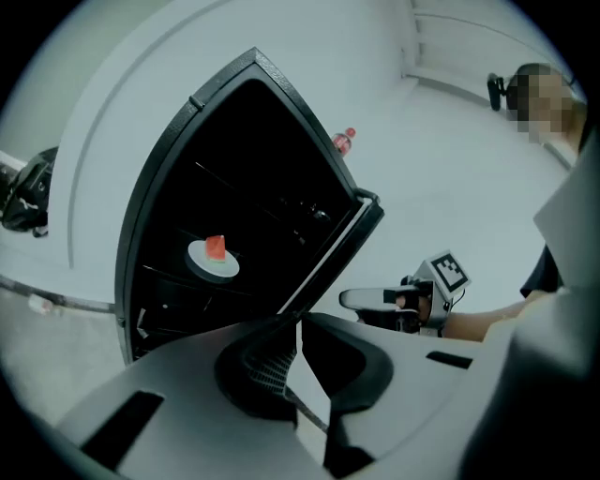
**Question:** Tell me the distance from the camera to the plate at (x=214, y=266). Measure in cm. Round it. Don't use digits.
**Answer:** thirty-five centimetres

**Question:** Tell me the distance from the camera to the point at (x=342, y=149). Measure in cm. Round it. Don't use digits.
**Answer:** thirty-four centimetres

**Question:** Tell me the distance from the camera to the point at (x=189, y=252). Measure in cm. Round it. Don't use digits.
**Answer:** thirty-two centimetres

**Question:** Tell me the distance from the camera to the point at (x=308, y=119). Measure in cm. Round it. Don't use digits.
**Answer:** nineteen centimetres

**Question:** Tell me the distance from the camera to the point at (x=215, y=246). Measure in cm. Round it. Don't use digits.
**Answer:** thirty-seven centimetres

**Question:** Tell me the distance from the camera to the point at (x=193, y=263). Measure in cm. Round it. Don't use digits.
**Answer:** thirty-one centimetres

**Question:** Distance of the point at (x=311, y=300) from the lens in cm? Round it. Don't use digits.
**Answer:** thirty-six centimetres

**Question:** Depth to the point at (x=318, y=215), please. Measure in cm. Round it. Don't use digits.
**Answer:** thirty-six centimetres

